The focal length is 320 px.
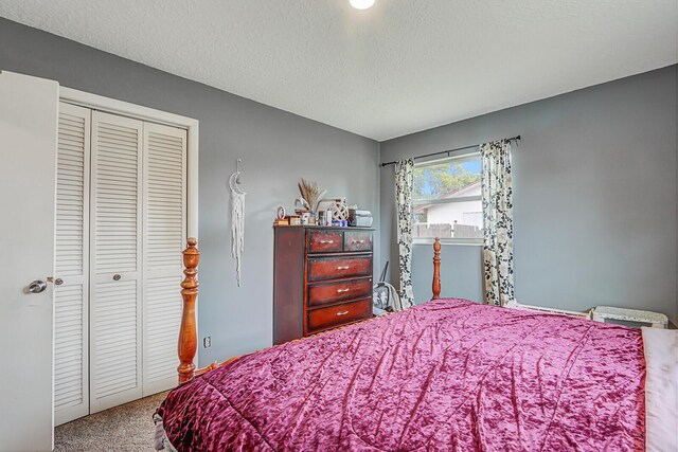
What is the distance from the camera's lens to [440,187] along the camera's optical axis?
412cm

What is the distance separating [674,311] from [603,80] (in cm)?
201

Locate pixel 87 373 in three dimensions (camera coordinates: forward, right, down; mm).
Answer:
(2326, -1823, 1067)

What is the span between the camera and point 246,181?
3215 millimetres

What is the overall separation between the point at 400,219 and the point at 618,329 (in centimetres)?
275

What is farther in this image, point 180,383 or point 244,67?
point 244,67

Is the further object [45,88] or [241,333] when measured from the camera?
[241,333]

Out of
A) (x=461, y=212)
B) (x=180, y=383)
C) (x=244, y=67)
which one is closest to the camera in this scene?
(x=180, y=383)

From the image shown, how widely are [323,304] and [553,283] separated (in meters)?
2.25

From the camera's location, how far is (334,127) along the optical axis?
13.4 feet

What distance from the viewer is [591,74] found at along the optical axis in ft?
8.93

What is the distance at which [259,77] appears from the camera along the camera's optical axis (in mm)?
2789

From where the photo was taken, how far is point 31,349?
6.11 feet

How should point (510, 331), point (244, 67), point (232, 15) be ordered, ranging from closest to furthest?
point (510, 331)
point (232, 15)
point (244, 67)

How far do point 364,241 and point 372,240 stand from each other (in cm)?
12

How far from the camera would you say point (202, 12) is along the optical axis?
6.42ft

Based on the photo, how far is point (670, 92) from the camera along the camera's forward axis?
102 inches

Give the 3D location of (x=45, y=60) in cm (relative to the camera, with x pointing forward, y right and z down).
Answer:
(218, -199, -112)

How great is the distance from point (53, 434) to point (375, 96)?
350 cm

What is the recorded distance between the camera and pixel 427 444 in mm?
752

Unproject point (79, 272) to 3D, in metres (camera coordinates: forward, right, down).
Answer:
(2.31, -1.86, 0.34)

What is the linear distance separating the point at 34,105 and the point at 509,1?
285 cm

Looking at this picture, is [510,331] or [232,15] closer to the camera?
[510,331]
